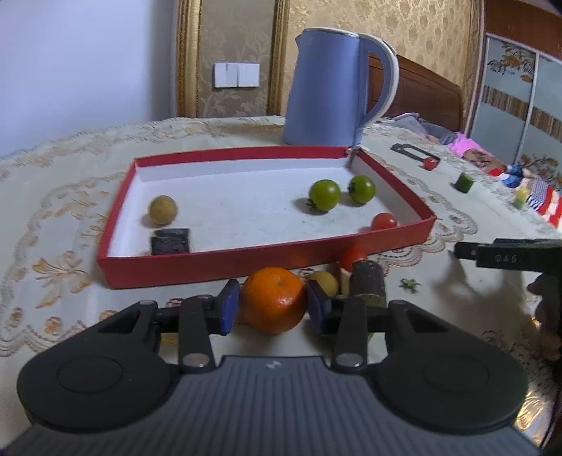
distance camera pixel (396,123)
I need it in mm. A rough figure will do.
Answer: 1158 mm
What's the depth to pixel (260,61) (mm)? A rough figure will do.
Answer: 816 mm
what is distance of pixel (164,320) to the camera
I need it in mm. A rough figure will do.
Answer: 88 mm
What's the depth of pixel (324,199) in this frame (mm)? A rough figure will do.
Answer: 267 mm
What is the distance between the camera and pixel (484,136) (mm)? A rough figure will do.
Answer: 2511 mm
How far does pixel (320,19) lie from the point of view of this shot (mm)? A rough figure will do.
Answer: 866 mm
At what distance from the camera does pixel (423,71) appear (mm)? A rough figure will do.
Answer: 1315 mm
